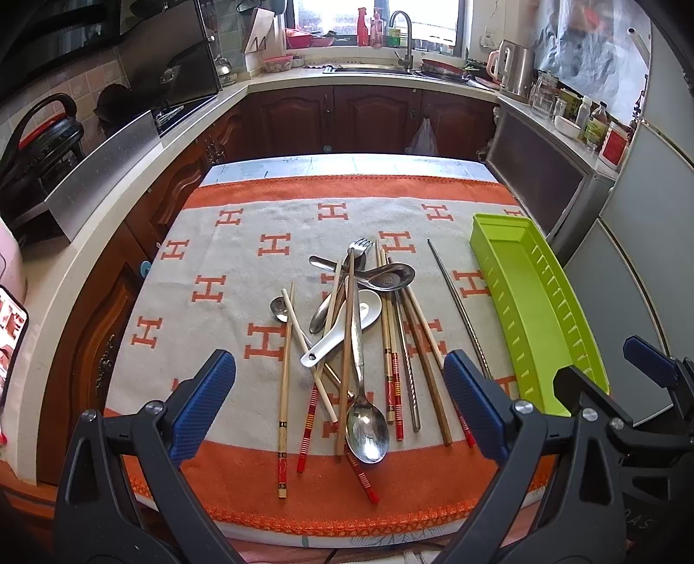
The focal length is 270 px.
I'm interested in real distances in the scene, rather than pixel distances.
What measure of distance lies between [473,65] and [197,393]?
1701 mm

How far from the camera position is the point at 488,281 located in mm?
318

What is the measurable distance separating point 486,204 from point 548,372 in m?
0.327

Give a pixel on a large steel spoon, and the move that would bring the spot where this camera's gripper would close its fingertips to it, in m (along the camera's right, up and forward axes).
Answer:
[367,430], offset (0.024, -0.102, 0.071)

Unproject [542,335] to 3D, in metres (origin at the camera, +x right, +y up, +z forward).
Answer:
(0.264, -0.082, 0.266)

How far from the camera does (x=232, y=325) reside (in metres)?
0.292

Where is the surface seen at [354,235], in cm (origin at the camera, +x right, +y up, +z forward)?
(2.1, 5.4, 38.5)

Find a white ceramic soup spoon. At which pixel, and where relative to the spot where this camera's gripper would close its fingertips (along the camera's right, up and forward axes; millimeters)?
[338, 328], offset (-1, -24, 147)

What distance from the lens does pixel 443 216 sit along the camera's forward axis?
413mm

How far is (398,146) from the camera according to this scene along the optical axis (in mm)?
1083

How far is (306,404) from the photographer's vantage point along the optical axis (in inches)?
9.28

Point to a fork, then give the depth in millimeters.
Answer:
(360, 252), 338 millimeters

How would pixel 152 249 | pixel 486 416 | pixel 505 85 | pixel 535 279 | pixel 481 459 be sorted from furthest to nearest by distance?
pixel 505 85, pixel 152 249, pixel 535 279, pixel 481 459, pixel 486 416

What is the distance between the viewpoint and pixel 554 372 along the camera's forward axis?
9.15 inches

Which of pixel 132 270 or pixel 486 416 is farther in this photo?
pixel 132 270

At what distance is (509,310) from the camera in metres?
0.262

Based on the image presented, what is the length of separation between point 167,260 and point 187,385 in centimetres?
36.1

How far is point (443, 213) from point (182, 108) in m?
0.908

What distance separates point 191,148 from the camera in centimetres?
55.9
